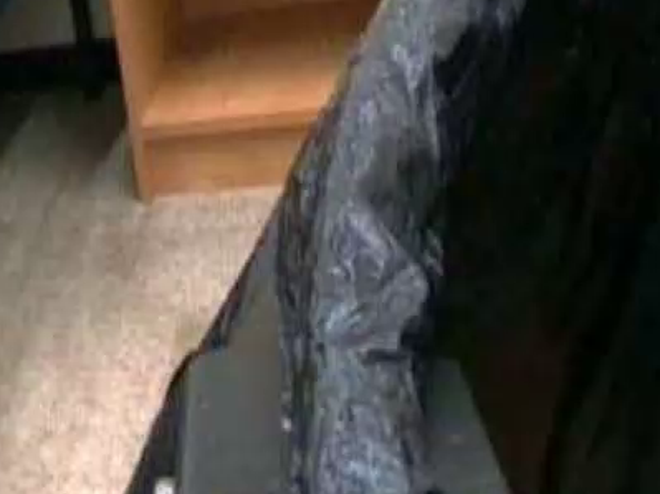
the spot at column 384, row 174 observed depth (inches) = 4
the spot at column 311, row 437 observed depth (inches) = 4
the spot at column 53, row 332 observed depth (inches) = 28
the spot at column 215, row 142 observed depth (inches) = 35
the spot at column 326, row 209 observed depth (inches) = 4
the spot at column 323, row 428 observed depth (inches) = 4
